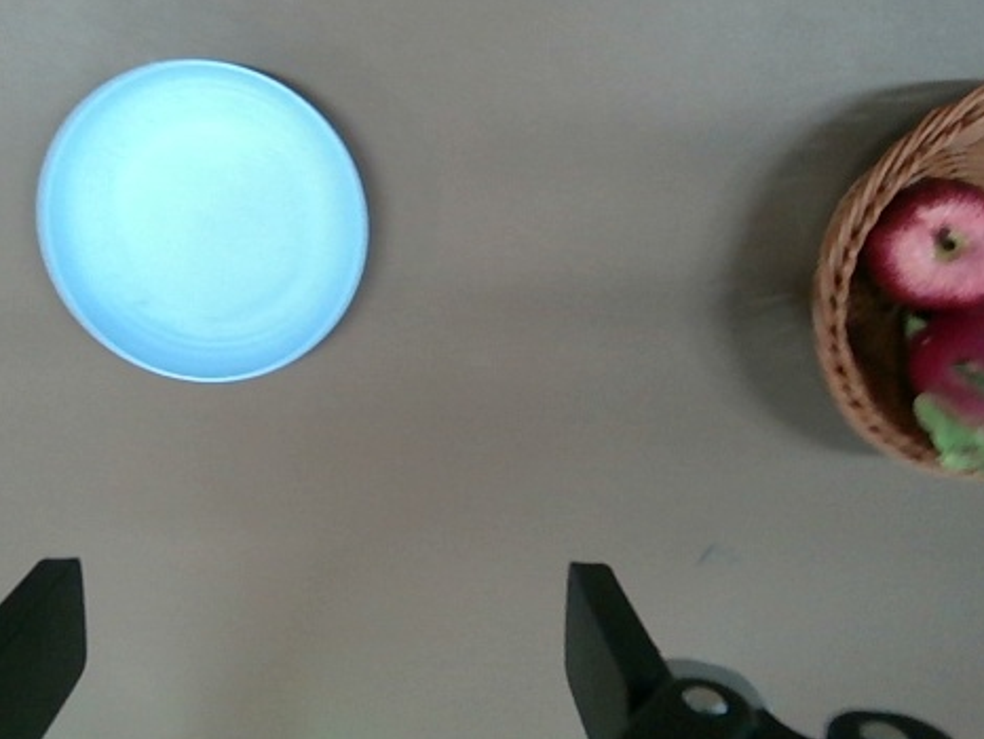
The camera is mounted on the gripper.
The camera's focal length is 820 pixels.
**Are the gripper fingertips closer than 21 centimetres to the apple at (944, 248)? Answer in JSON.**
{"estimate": false}

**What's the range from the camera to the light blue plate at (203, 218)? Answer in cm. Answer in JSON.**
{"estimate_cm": 51.9}

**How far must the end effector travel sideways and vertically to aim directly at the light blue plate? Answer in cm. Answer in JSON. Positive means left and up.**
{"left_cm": 10.0, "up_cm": 8.3}

